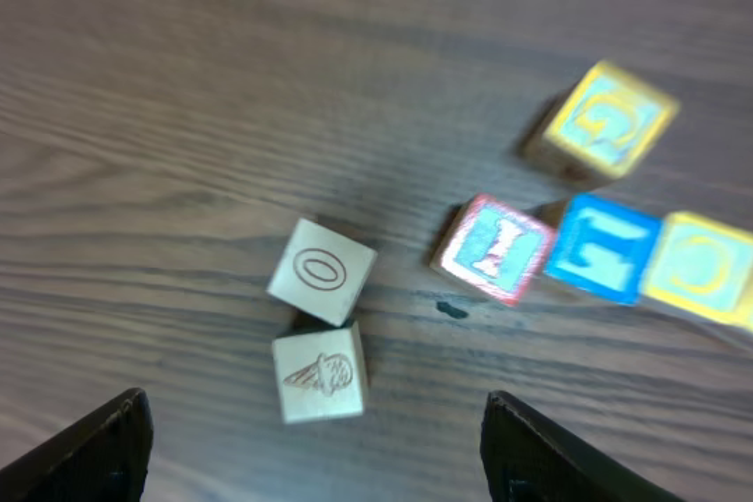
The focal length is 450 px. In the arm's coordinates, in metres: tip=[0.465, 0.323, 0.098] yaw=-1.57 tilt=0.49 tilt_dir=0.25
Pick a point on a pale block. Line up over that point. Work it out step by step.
Pale block: pixel (601, 130)
Going straight down, the gripper lands at: (338, 357)
Offset right in the image ≈ 0.087 m
Offset up in the image ≈ 0.077 m
Image right, in the arm's axes = (cos(yaw), sin(yaw)) = (cos(-1.57), sin(-1.57)) = (0.001, -1.000)
Image up, in the arm's axes = (-sin(yaw), cos(yaw)) = (1.000, 0.001)
Move = offset right × image right + offset up × image up = 0.087 × (0.001, -1.000) + 0.077 × (1.000, 0.001) = (0.077, -0.087) m
Goal = tip + move = (0.465, 0.323) + (0.077, -0.087) = (0.542, 0.236) m
Length of the move = √(0.077² + (-0.087)²) = 0.116 m
Lined up before moving (within 0.02 m)? 0.116 ≥ 0.02, so no
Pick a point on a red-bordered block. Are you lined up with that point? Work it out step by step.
Red-bordered block: pixel (492, 251)
Going straight down, the gripper lands at: (338, 357)
Offset right in the image ≈ 0.052 m
Offset up in the image ≈ 0.037 m
Image right, in the arm's axes = (cos(yaw), sin(yaw)) = (cos(-1.57), sin(-1.57)) = (0.001, -1.000)
Image up, in the arm's axes = (-sin(yaw), cos(yaw)) = (1.000, 0.001)
Move = offset right × image right + offset up × image up = 0.052 × (0.001, -1.000) + 0.037 × (1.000, 0.001) = (0.037, -0.052) m
Goal = tip + move = (0.465, 0.323) + (0.037, -0.052) = (0.502, 0.271) m
Length of the move = √(0.037² + (-0.052)²) = 0.064 m
Lined up (within 0.02 m)? 0.064 ≥ 0.02, so no
